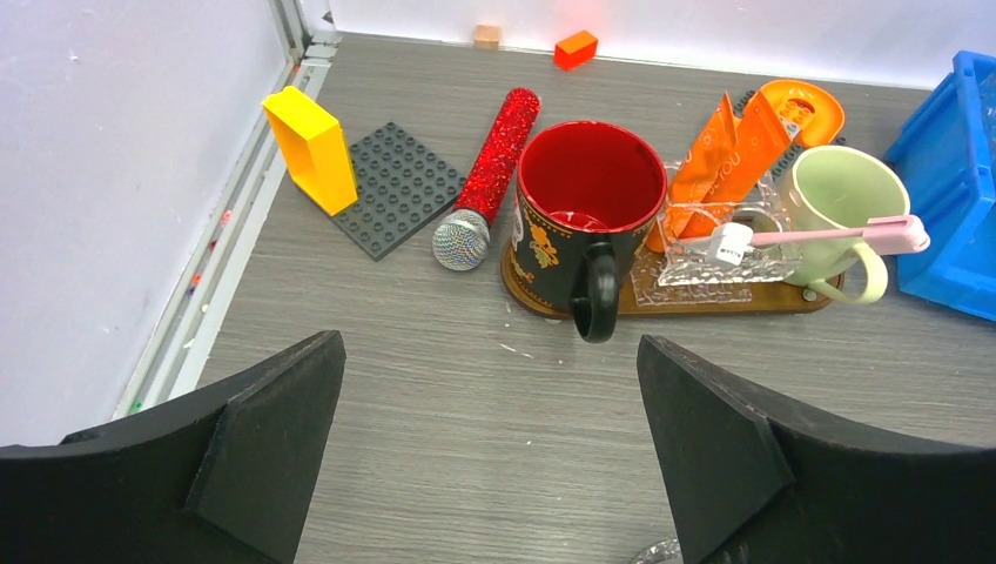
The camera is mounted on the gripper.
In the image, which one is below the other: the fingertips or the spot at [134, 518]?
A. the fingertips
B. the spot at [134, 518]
B

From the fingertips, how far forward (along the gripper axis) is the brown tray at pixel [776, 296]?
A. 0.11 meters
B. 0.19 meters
B

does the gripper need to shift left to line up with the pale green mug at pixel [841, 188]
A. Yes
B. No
B

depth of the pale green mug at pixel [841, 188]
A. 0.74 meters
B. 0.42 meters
B

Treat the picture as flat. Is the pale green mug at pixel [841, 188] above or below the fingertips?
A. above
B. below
A

